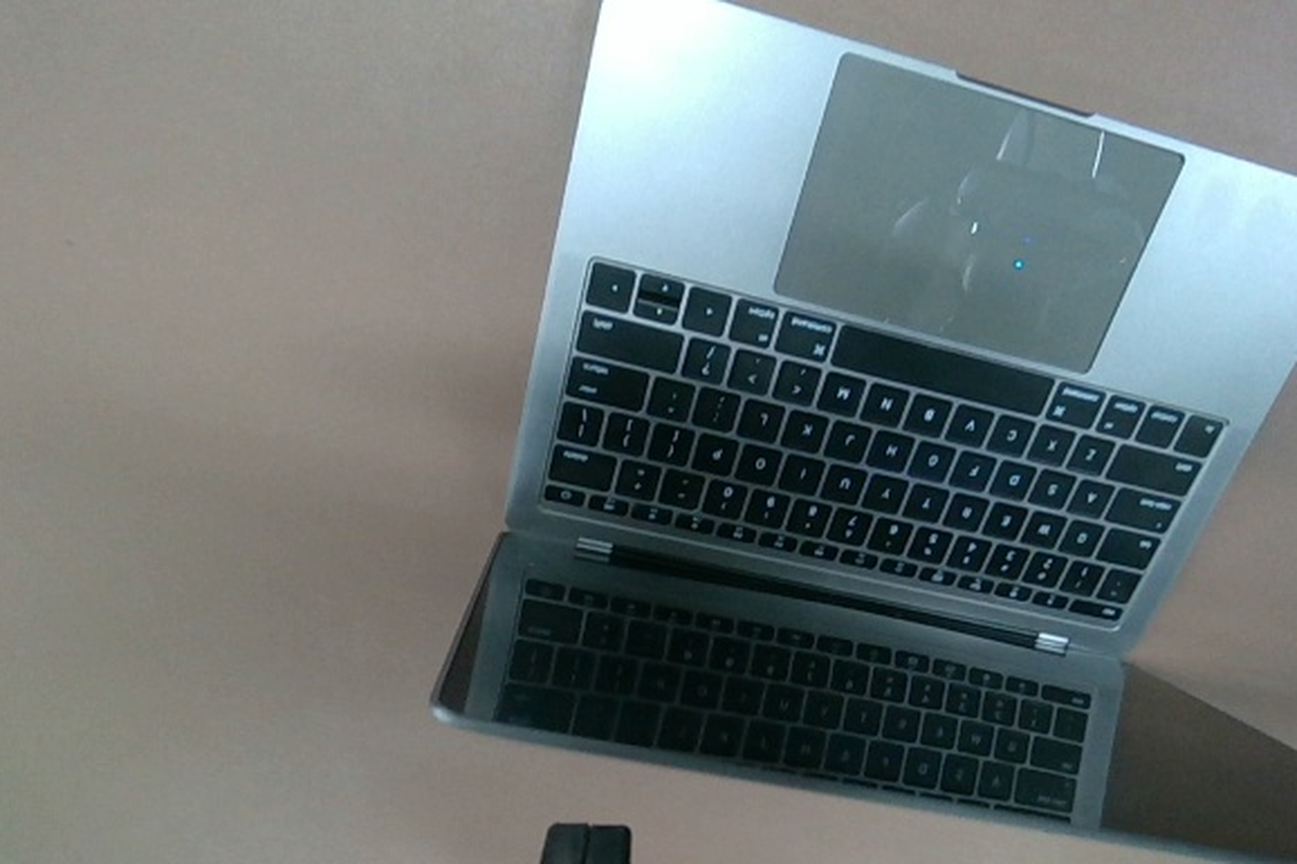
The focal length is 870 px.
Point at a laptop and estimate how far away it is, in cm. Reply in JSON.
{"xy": [916, 348], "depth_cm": 34.2}
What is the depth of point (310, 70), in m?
0.299
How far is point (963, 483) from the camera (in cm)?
36.8
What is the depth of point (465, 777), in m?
0.432
